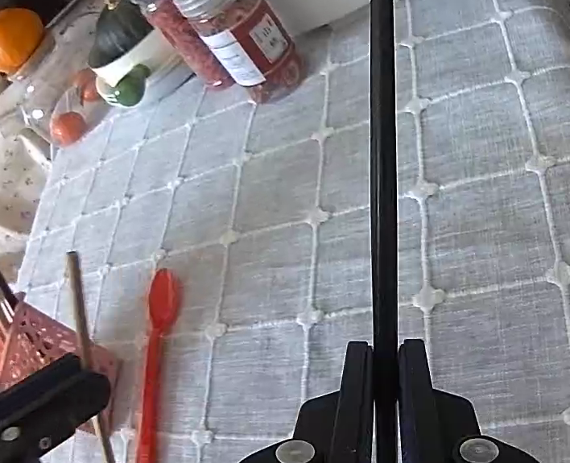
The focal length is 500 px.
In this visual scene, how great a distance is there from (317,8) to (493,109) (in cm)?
19.0

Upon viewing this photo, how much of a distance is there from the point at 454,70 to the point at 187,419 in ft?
0.974

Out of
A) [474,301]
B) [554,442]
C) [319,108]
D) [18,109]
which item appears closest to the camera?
[554,442]

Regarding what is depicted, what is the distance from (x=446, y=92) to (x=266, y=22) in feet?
0.497

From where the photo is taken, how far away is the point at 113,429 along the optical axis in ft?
1.098

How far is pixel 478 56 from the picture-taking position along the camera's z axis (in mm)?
314

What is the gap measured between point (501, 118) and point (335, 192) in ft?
0.387

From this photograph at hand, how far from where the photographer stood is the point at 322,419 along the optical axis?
3.58 inches

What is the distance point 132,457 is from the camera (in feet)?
1.025

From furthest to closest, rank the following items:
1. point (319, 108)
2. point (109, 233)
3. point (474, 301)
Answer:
1. point (109, 233)
2. point (319, 108)
3. point (474, 301)

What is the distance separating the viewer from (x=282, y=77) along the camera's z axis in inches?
15.65

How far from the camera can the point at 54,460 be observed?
1.175 feet

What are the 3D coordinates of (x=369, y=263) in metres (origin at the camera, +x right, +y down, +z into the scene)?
(0.049, 0.019, 0.285)

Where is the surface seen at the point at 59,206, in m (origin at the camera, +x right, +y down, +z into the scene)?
(-0.269, -0.028, 0.544)

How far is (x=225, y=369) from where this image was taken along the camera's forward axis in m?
0.306

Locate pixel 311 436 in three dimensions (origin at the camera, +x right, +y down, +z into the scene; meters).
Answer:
(0.004, 0.038, 0.086)

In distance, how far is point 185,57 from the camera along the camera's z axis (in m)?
0.441

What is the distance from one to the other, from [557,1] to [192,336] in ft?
1.241

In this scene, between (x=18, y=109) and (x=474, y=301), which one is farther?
(x=18, y=109)

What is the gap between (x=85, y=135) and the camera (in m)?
0.596

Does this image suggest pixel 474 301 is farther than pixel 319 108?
No

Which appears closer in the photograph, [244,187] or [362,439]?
[362,439]

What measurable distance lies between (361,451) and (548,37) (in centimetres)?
31.4
